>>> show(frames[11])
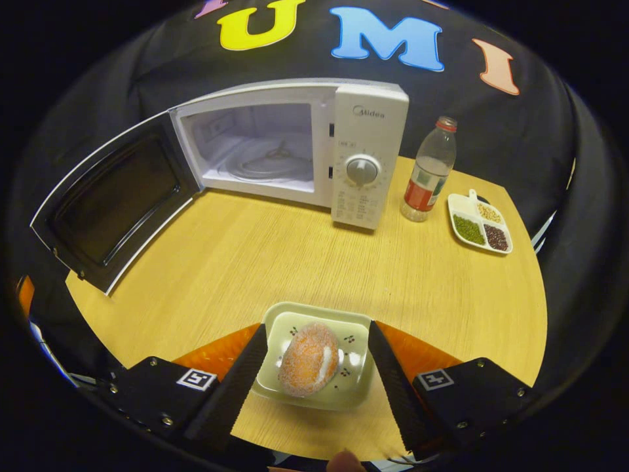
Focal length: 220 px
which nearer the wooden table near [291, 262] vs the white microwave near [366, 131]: the white microwave
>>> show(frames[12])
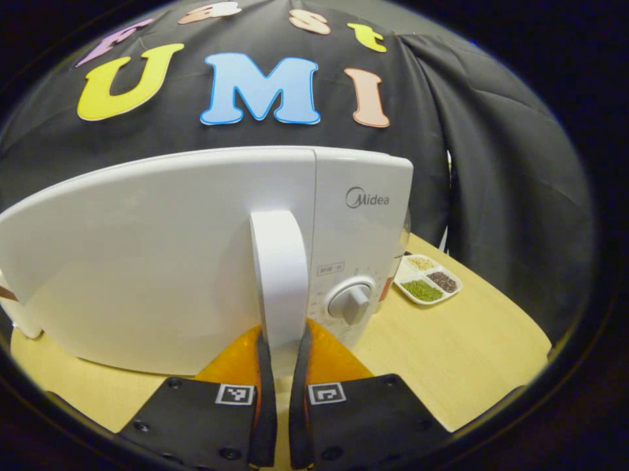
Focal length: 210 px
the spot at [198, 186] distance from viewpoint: 3 in
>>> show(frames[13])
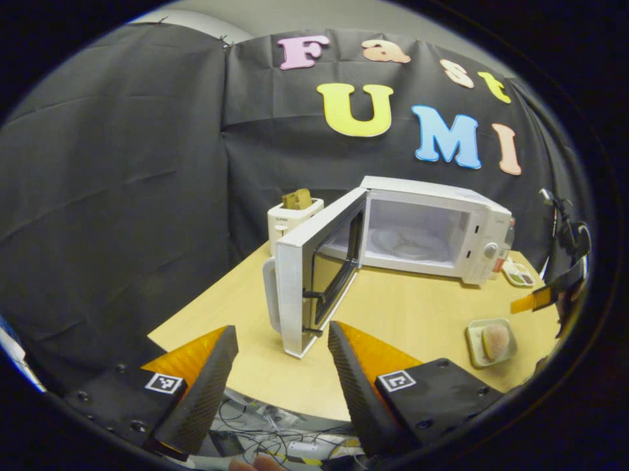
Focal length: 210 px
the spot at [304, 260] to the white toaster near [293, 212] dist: 17 in
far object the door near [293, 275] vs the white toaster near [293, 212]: the white toaster
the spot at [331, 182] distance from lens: 38 in
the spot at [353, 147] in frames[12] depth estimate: 27 in
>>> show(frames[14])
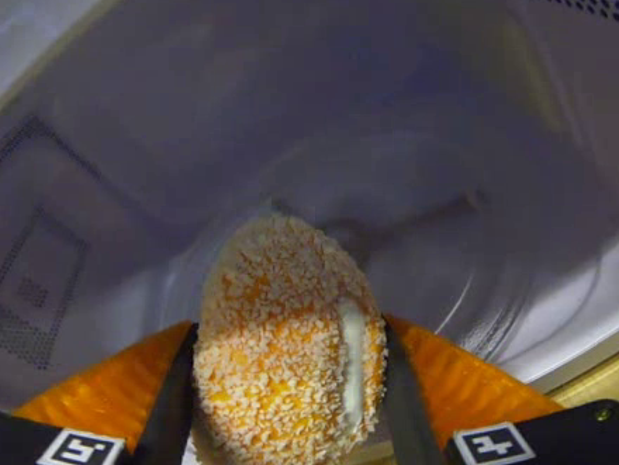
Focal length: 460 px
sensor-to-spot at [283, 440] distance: 4 in
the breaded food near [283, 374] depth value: 5 in
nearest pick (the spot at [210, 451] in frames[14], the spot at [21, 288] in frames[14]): the spot at [210, 451] in frames[14]
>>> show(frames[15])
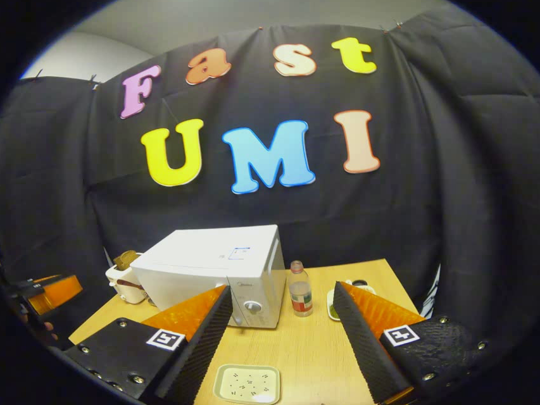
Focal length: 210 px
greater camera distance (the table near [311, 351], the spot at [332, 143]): the spot at [332, 143]
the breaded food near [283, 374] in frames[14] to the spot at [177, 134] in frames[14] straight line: 10 in
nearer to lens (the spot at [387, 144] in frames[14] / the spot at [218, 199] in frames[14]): the spot at [387, 144] in frames[14]
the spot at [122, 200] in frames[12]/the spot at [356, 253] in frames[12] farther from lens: the spot at [356, 253] in frames[12]
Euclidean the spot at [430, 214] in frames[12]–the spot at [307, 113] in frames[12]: 28 in
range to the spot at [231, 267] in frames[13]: 43 in
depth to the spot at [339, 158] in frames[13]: 36 in
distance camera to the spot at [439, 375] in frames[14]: 5 in
